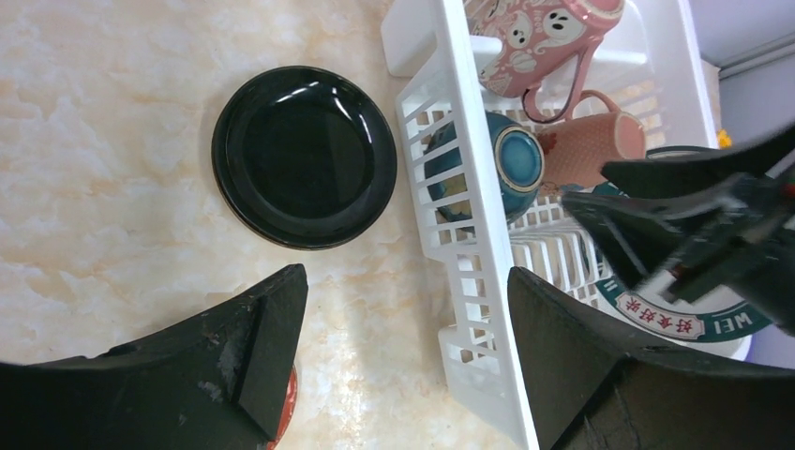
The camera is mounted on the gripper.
(1) If the image is covered over from the bottom upward, is the pink mug seen at <550, 32> hidden before the small cup seen at <515, 144>?
Options: no | yes
Solution: no
(2) Dragging the pink mug seen at <550, 32> to the left in the image: toward the centre or away from the centre?
Options: toward the centre | away from the centre
Solution: toward the centre
(3) Splitting the photo into two halves along a vertical line through the gripper, is the pink mug seen at <550, 32> missing from the left or right part?
Options: right | left
Solution: left
